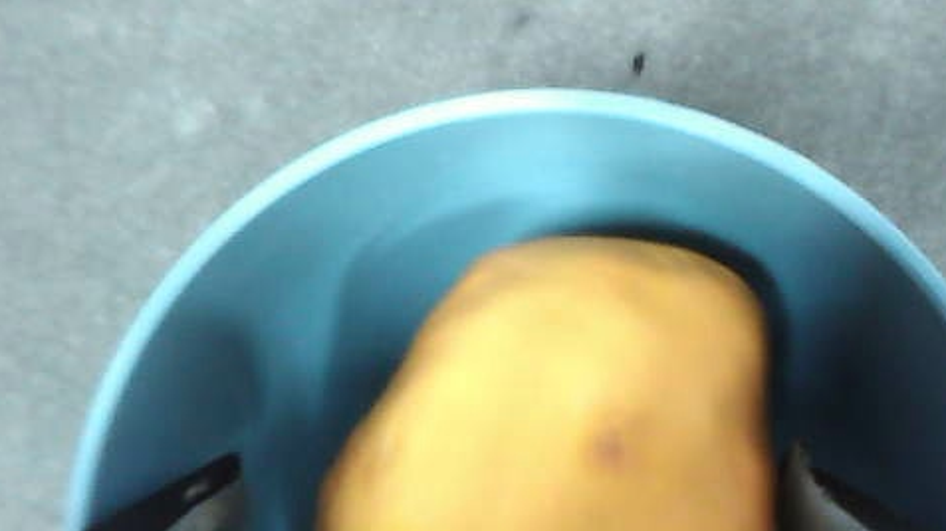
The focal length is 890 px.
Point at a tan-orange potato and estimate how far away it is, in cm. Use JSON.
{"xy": [546, 508], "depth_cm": 10.8}
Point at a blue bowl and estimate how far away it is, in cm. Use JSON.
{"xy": [262, 292], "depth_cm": 12.9}
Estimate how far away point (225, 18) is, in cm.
17.8
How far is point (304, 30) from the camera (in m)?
0.178
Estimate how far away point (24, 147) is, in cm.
17.7
